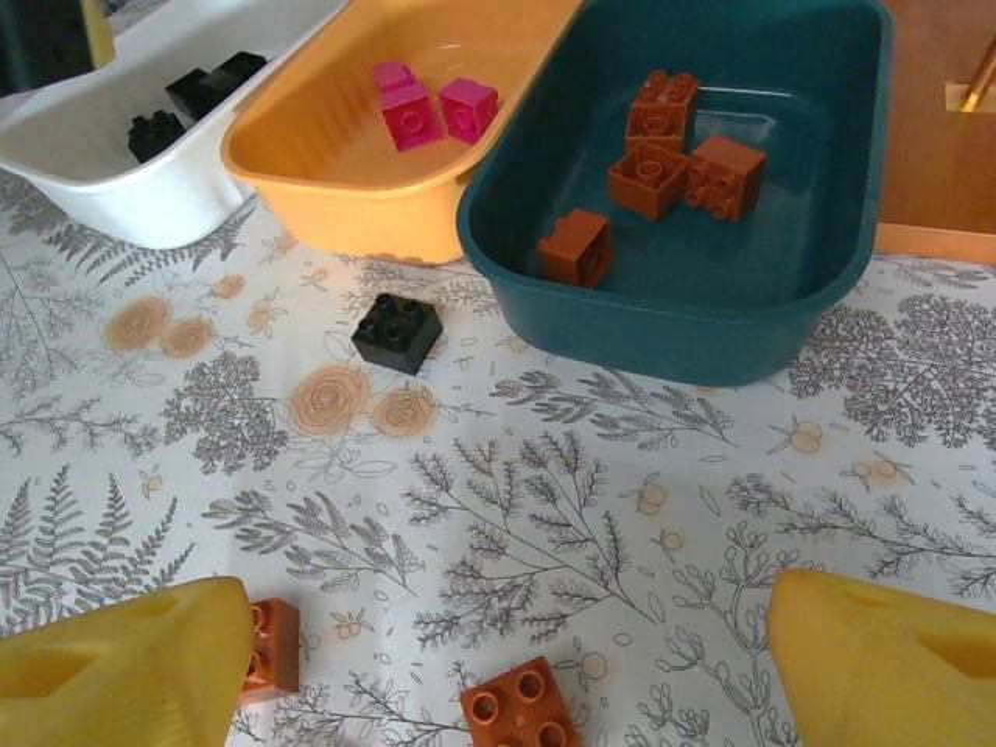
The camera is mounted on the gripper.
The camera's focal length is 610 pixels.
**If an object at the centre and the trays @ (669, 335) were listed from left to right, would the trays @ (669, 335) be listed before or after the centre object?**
After

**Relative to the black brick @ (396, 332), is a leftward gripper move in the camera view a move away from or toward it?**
Toward

